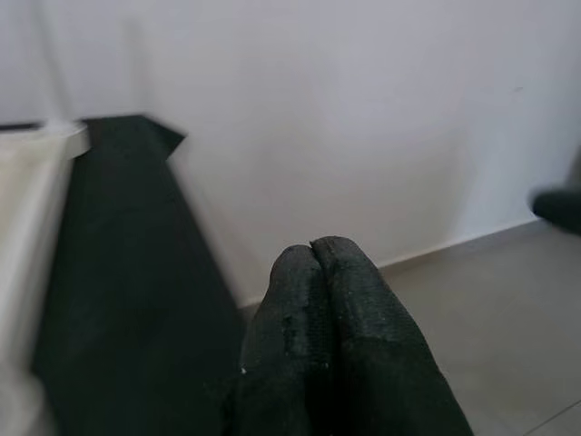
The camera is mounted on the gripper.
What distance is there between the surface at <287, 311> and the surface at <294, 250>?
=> Around 2.5 cm
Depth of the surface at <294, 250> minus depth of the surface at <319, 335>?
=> Around 2.7 cm
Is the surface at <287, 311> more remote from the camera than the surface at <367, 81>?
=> No
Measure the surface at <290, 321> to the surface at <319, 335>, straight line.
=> Around 0.5 cm
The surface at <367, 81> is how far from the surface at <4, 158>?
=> Around 72.0 cm
